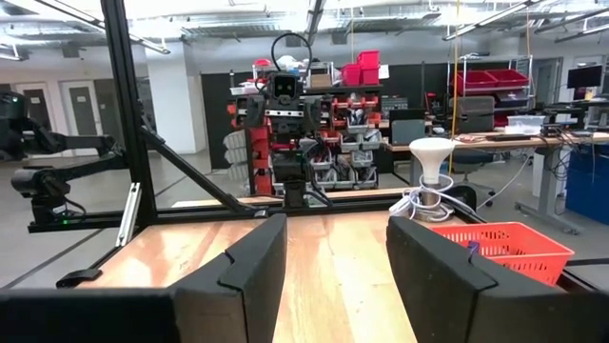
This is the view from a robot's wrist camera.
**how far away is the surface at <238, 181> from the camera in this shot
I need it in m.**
2.79 m.

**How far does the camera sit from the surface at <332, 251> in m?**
0.55 m.

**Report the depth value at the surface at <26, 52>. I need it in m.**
4.70 m.

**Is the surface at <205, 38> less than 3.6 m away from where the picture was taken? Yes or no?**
No.

